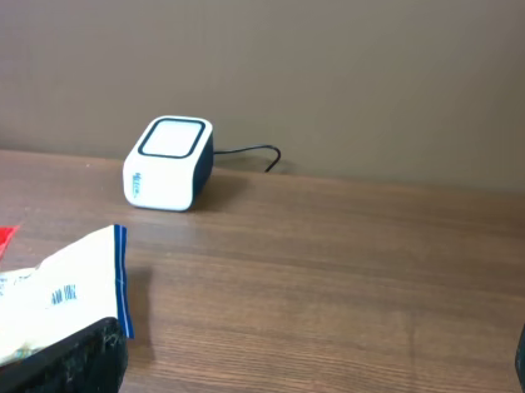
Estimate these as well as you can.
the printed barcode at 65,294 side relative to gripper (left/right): Left.
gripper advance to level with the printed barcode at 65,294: 17 cm.
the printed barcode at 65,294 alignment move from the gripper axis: Left by 19 cm, down by 13 cm.
